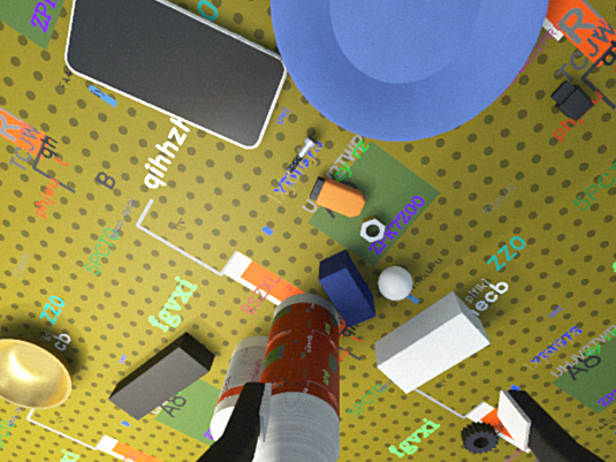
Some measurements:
[INFO] farther object (the nut at (373, 234) | the plate at (408, 22)): nut
[INFO] nearer of the bottle at (298, 419) and the block at (347, 288): bottle
[INFO] real distance the nut at (373, 234) to the plate at (408, 22) (centimetres): 16
[INFO] lens-to-bolt at (303, 152) distance (centimetres): 34
